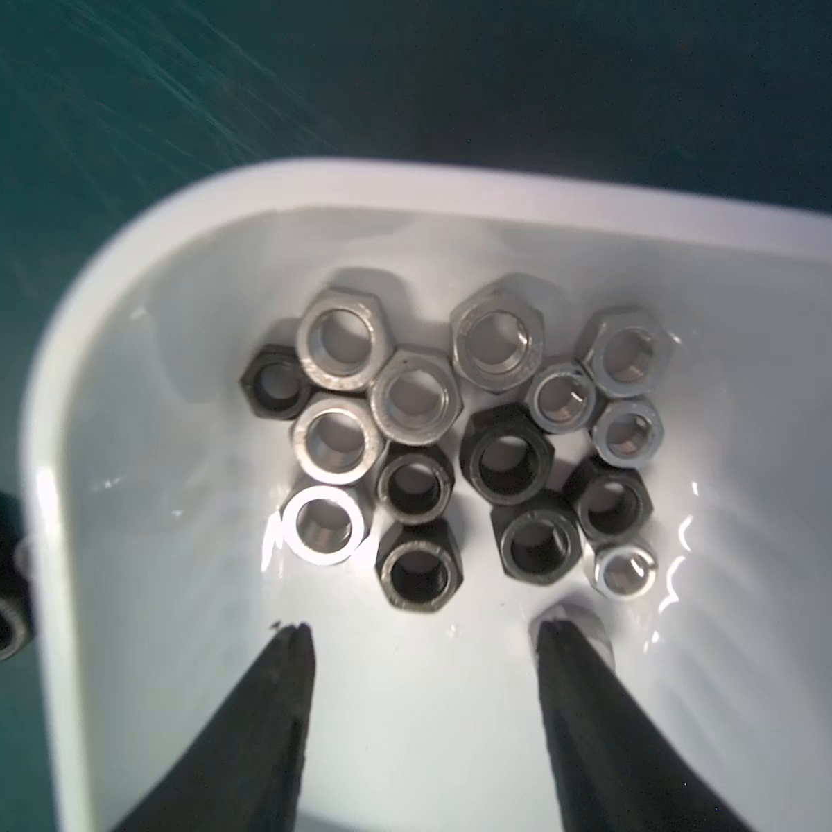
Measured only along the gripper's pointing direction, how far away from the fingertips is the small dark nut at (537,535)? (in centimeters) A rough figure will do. 5cm
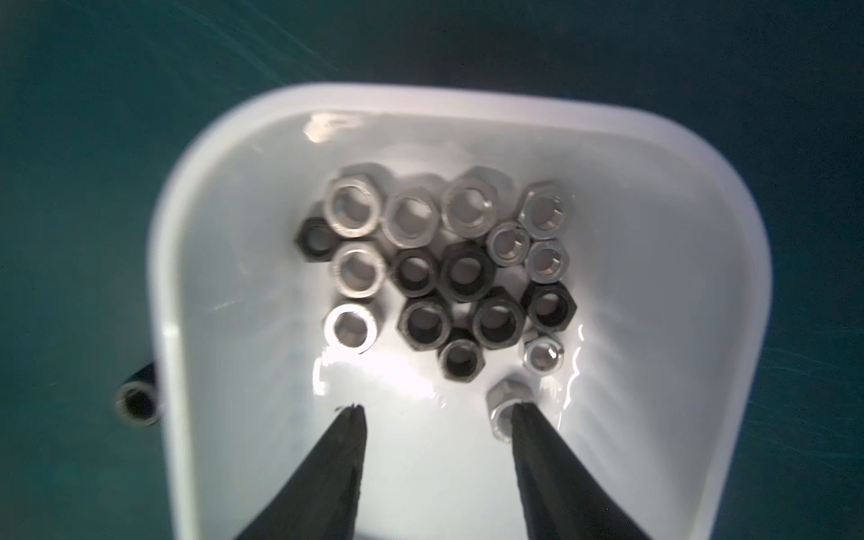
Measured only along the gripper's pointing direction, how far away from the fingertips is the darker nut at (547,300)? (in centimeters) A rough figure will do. 6cm
